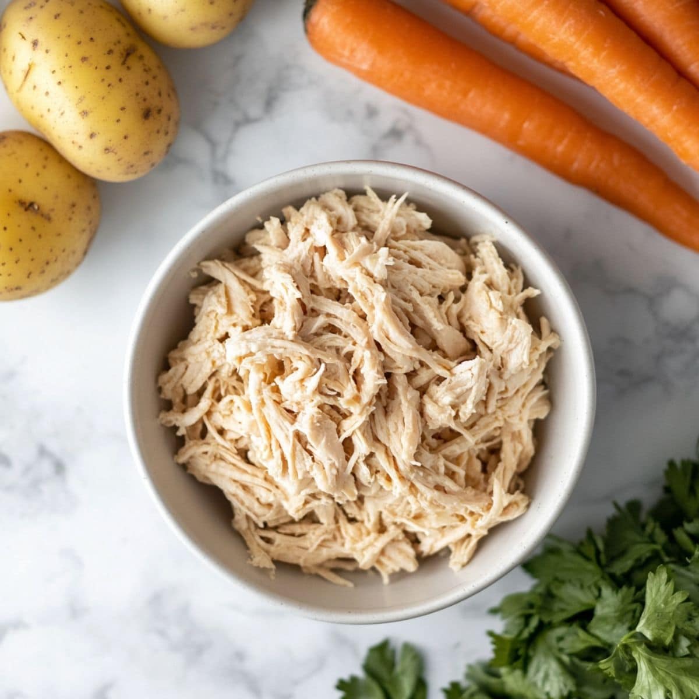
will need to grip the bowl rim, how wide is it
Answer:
14.8 centimetres
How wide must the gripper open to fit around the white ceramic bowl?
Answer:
15.0 centimetres
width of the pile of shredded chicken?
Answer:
12.7 centimetres
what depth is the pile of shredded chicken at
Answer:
36.1 centimetres
